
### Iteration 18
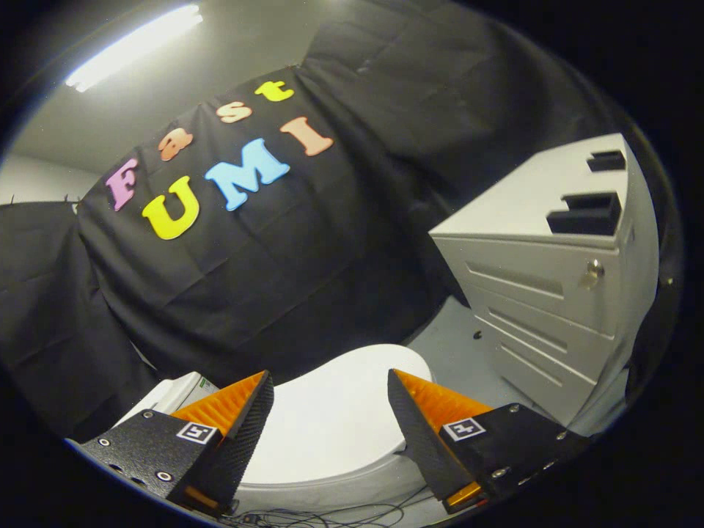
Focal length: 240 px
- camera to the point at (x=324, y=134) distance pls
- Roughly 111.7 cm
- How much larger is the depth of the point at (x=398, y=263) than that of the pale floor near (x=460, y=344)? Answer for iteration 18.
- Roughly 28.0 cm

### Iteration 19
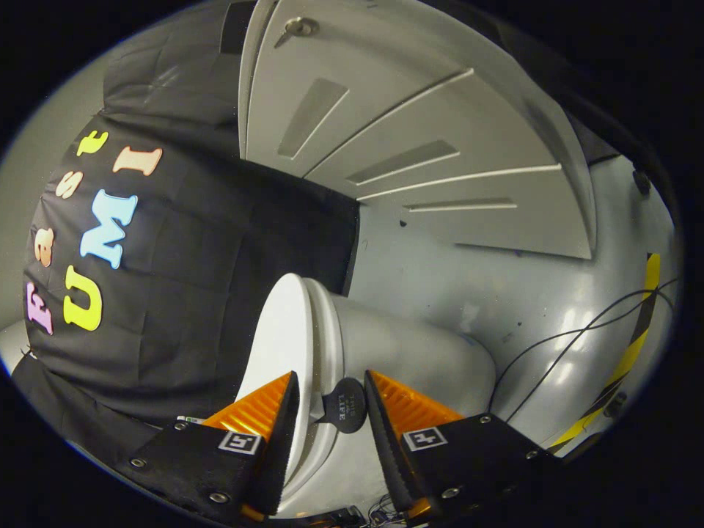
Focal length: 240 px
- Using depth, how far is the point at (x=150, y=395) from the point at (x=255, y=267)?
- Roughly 93.9 cm

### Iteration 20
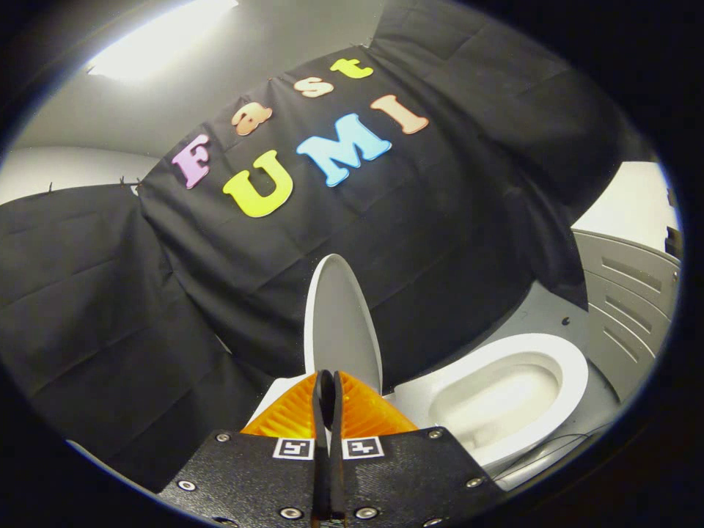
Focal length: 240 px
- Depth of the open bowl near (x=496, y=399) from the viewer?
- Roughly 33.5 cm
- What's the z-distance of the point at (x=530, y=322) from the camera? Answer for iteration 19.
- Roughly 40.9 cm
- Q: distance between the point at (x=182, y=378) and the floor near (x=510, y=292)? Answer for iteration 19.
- Roughly 130.2 cm

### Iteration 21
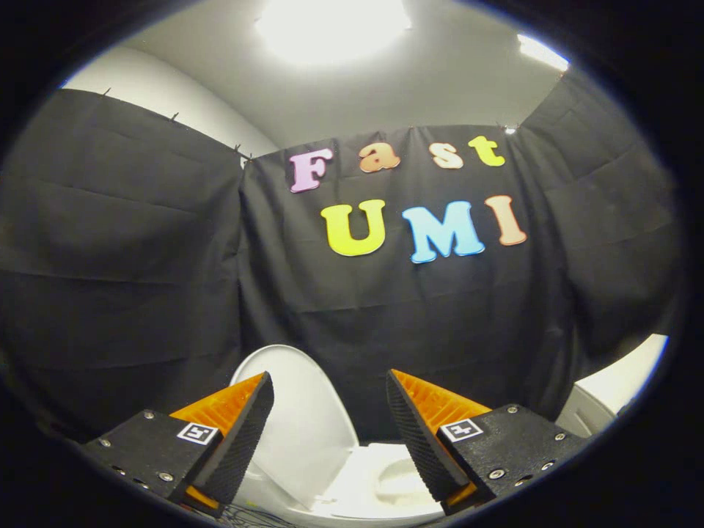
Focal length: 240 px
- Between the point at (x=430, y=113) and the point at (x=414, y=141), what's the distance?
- Roughly 127.9 cm
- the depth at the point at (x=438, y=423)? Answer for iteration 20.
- Roughly 37.4 cm
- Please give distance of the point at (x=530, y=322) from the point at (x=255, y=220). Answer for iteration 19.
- Roughly 111.7 cm
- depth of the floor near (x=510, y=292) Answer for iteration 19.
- Roughly 48.6 cm
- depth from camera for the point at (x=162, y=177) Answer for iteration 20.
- Roughly 94.7 cm
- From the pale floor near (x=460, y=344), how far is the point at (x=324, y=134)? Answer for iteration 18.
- Roughly 137.1 cm
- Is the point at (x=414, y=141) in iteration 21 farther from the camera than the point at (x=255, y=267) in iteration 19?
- Yep
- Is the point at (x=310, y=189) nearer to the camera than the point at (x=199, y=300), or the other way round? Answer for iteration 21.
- The point at (x=199, y=300)
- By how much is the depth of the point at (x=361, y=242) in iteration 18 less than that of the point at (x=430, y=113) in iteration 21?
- 73.2 cm
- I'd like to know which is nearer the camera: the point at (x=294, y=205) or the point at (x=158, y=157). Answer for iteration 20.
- The point at (x=294, y=205)
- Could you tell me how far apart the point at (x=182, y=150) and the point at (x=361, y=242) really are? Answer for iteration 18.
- Roughly 113.4 cm
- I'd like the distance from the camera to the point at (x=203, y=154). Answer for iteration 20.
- Roughly 95.2 cm
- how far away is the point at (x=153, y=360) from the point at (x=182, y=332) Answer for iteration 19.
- Roughly 23.5 cm
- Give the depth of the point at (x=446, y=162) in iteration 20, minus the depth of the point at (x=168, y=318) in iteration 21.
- 27.1 cm
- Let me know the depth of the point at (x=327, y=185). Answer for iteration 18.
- Roughly 112.1 cm
